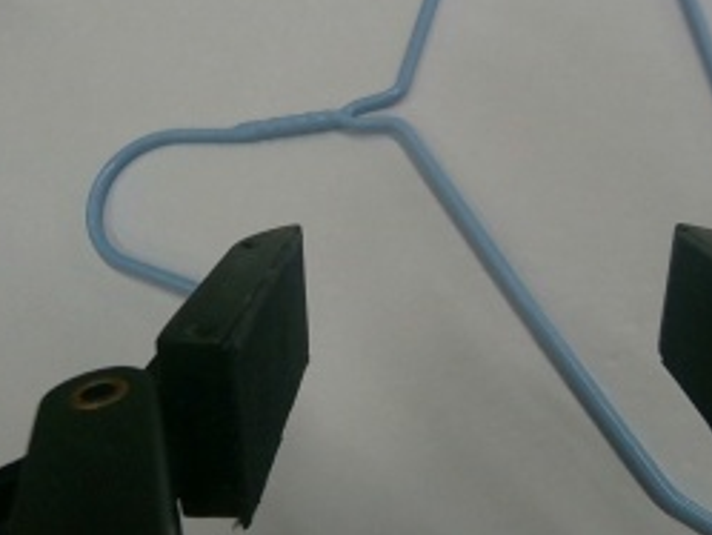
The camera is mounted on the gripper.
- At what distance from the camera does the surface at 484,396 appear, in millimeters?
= 163
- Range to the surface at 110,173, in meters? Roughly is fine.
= 0.21
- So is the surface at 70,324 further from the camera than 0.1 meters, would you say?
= Yes
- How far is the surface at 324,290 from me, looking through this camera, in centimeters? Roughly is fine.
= 18
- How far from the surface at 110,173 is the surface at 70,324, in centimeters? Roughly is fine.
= 5
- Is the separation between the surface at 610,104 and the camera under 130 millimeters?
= No
